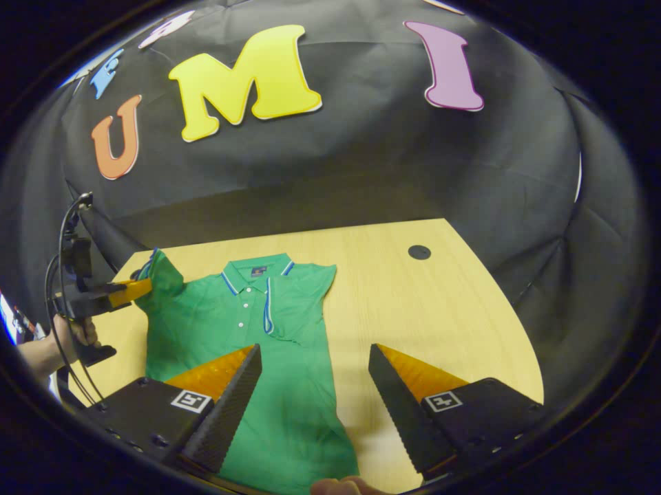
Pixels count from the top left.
farther object (the green polo shirt at (259, 323) | pixel (421, 184)):
pixel (421, 184)
nearest pick (the wooden table at (424, 309), pixel (284, 269)):
wooden table at (424, 309)
distance from camera to pixel (404, 210) (centimeters):
57.3
the green polo shirt at (259, 323) to the wooden table at (424, 309) straight line (centimeters):
29.8
measured depth of pixel (444, 159) (centimeters):
43.7
depth at pixel (388, 178) (centimeters):
48.5
3D distance between pixel (464, 243) and pixel (230, 322) (centimeters):
58.2
3D dist pixel (421, 184) to pixel (388, 178) (centimeters):
9.1
